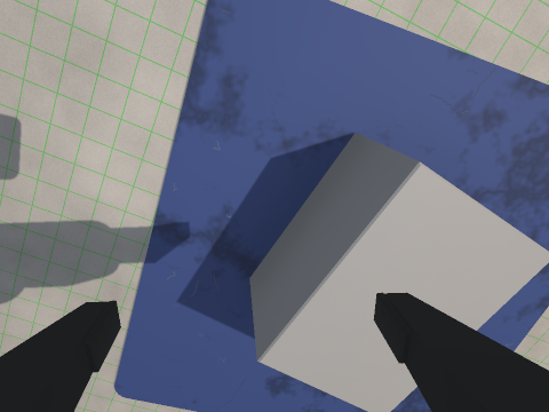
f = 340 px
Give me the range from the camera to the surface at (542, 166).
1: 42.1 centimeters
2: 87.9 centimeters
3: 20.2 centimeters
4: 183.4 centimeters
3
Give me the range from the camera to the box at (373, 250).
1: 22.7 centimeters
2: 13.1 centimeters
2
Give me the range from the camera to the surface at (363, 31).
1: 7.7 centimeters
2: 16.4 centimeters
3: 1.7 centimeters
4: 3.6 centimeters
2
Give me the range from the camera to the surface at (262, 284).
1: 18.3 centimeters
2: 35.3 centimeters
1
